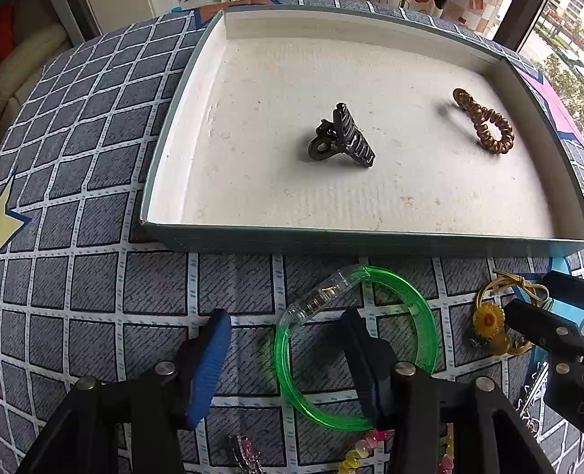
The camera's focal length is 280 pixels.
Input: Estimate depth: the tray at (372, 243).
Output: 11.7 centimetres
Input: I'd like the distance from the camera to the silver earring at (249, 463).
Output: 9.5 centimetres
Input: In the actual world, the silver earring at (249, 463) is how far from the spot at pixel (91, 70)?
Output: 36.9 centimetres
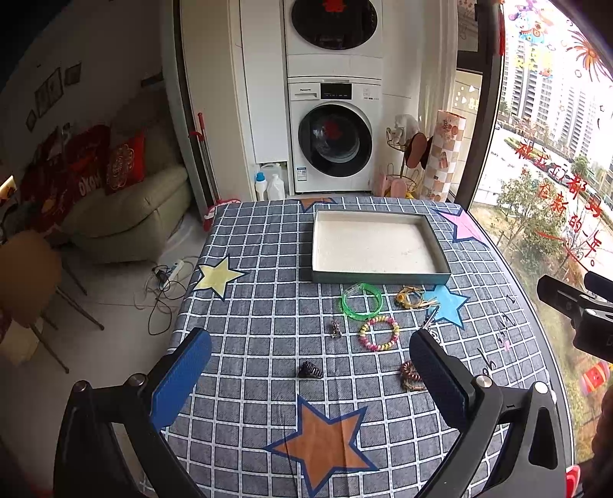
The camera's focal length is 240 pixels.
Input: Estimate depth: the empty grey tray at (383, 276).
Output: 43.8 centimetres
Input: I'd like the distance from the camera to the small charm at (336, 328).
Output: 39.1 centimetres
Input: In the actual world, the small charm at (336, 328) is how far from the blue checked cloth at (268, 307)?
Output: 13.2 centimetres
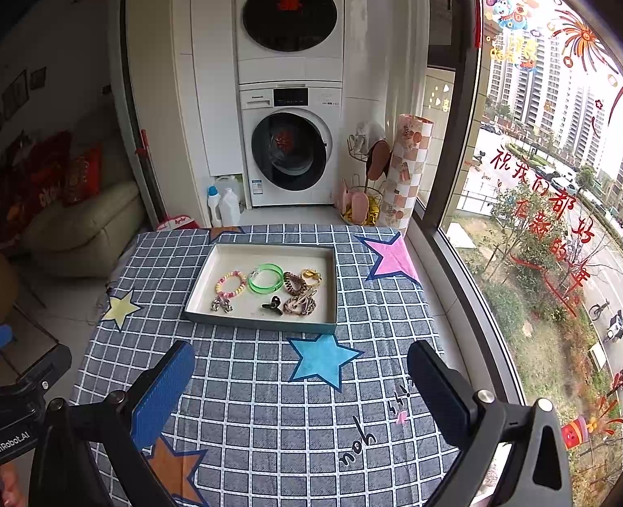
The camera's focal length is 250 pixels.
Input: Estimate depth: the gold clip at (311, 274).
Output: 54.8 centimetres
Input: I'd like the distance from the camera to the shallow white tray at (266, 252).
Output: 59.7 centimetres
Input: In the actual world, the shallow white tray at (266, 252) is how far from the black clip at (272, 305)?
Output: 16.3 centimetres
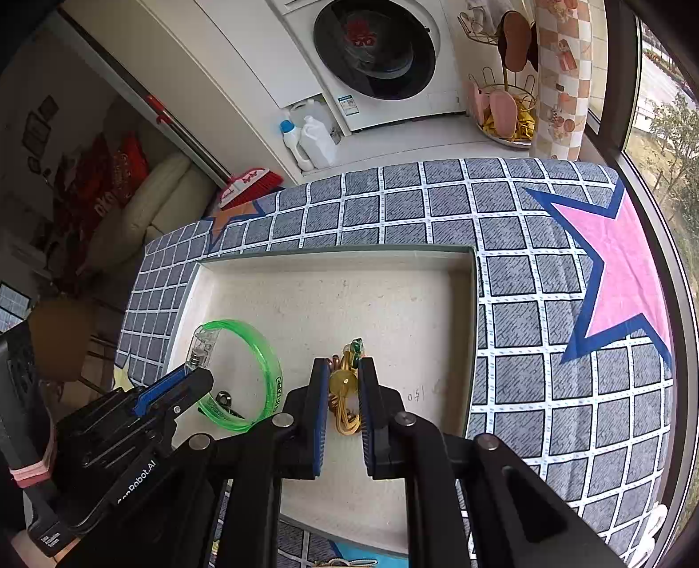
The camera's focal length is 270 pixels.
Input: Estimate depth: the spot at pixel (325, 187).
Output: 29.3 centimetres
Input: I'd like the distance from the camera to the shallow cream tray at (339, 258).
Output: 22.5 centimetres
Input: In the actual world, the shallow cream tray at (339, 258) is how far from the spot at pixel (474, 285)?
Output: 11.0 centimetres
